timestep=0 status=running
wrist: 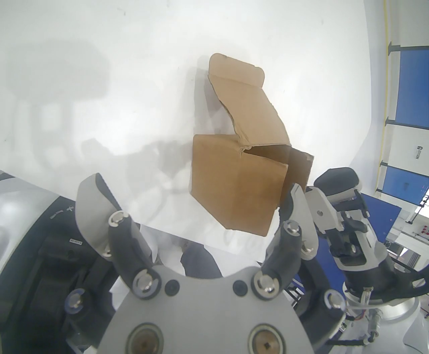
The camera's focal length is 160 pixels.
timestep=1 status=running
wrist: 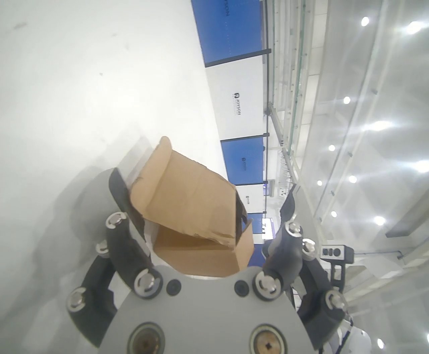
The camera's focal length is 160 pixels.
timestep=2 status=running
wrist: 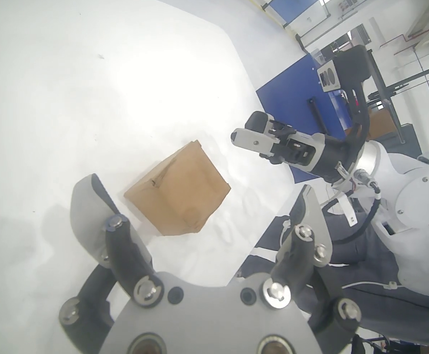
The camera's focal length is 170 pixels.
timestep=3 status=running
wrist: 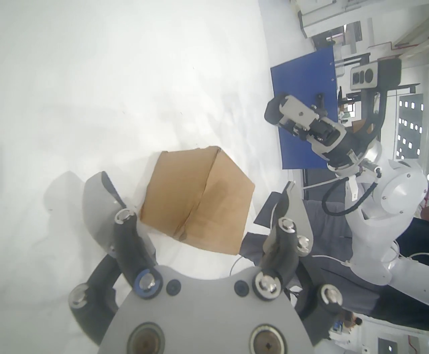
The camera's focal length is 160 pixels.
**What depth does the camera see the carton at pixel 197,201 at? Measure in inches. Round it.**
about 5 inches

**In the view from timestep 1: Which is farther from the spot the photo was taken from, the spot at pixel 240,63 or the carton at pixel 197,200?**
the spot at pixel 240,63

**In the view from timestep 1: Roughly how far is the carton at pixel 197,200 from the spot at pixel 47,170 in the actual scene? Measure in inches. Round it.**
about 4 inches

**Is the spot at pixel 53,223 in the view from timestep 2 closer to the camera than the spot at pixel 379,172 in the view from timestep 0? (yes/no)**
yes

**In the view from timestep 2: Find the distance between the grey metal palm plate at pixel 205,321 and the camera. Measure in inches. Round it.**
about 2 inches

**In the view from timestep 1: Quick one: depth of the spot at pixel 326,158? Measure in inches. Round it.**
about 201 inches

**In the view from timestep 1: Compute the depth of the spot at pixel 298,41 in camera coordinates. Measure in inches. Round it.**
about 160 inches

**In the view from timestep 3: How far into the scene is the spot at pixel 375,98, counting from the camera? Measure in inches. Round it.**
about 8 inches

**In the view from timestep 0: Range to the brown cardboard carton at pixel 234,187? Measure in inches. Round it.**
about 6 inches

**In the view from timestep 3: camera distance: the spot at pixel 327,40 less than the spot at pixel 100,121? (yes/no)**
no

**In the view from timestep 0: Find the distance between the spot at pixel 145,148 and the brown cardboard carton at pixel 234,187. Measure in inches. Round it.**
about 4 inches

